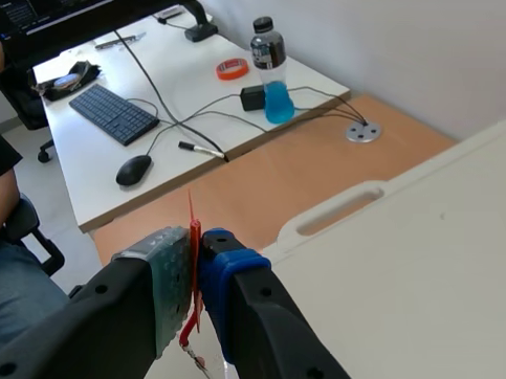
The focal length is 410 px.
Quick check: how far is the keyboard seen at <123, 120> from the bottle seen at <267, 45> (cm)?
about 47.5 centimetres

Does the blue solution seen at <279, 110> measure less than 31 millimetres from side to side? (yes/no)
no

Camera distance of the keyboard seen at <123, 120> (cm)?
about 110.5 centimetres

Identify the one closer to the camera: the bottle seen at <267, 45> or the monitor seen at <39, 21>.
the bottle

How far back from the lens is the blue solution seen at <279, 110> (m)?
about 0.934 metres

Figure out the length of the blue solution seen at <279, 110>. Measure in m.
about 0.093 metres

